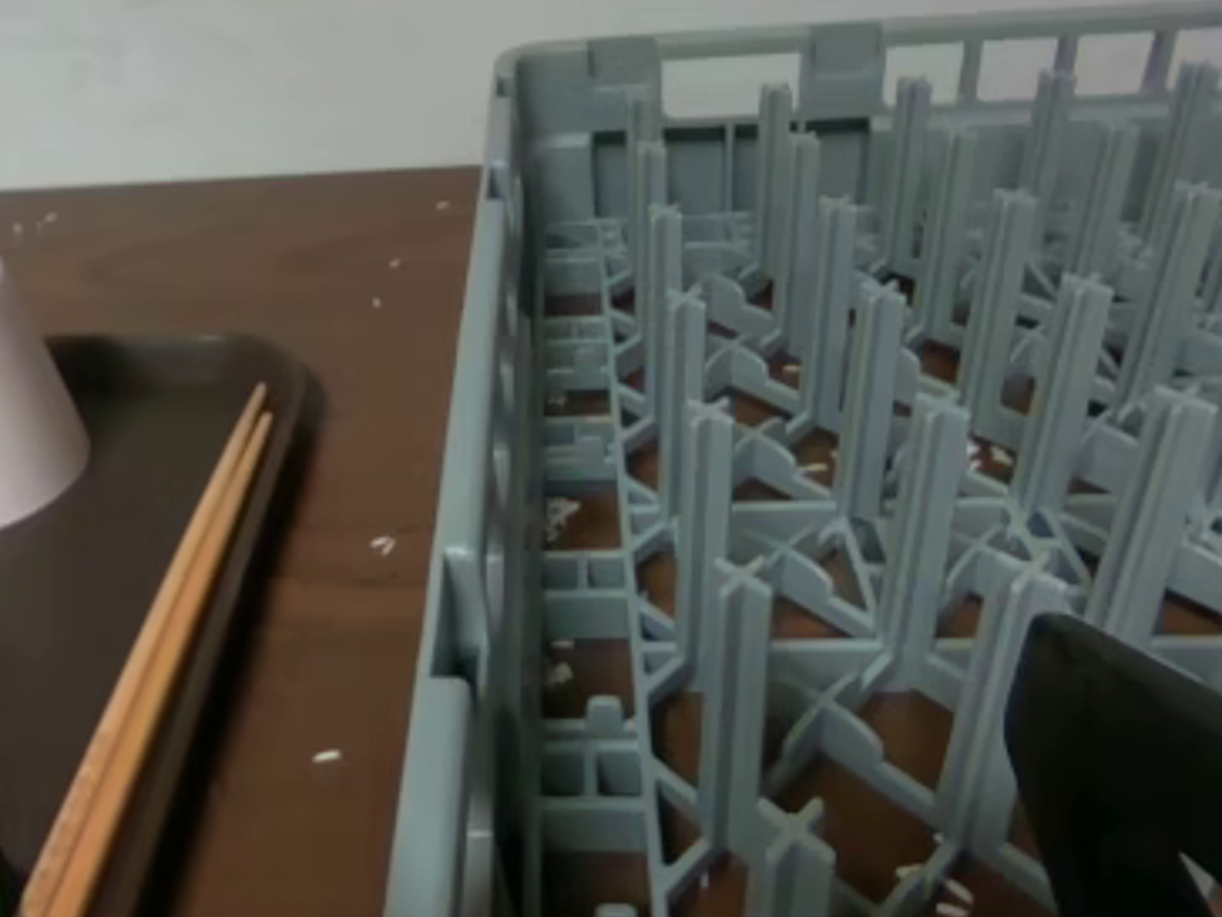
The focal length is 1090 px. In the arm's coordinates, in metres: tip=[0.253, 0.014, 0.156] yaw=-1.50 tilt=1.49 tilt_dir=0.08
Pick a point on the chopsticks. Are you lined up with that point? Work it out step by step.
Chopsticks: pixel (166, 660)
Where the gripper would land if lowered straight down: below the image
Offset right in the image ≈ -0.102 m
Offset up in the image ≈ 0.159 m
Image right, in the arm's axes = (cos(yaw), sin(yaw)) = (cos(-1.50), sin(-1.50)) = (0.071, -0.997)
Image up, in the arm's axes = (-sin(yaw), cos(yaw)) = (0.997, 0.071)
Move = offset right × image right + offset up × image up = -0.102 × (0.071, -0.997) + 0.159 × (0.997, 0.071) = (0.151, 0.113) m
Goal = tip + move = (0.253, 0.014) + (0.151, 0.113) = (0.404, 0.127) m
Length of the move = √(0.151² + 0.113²) = 0.189 m
Lined up (within 0.02 m)? 0.189 ≥ 0.02, so no
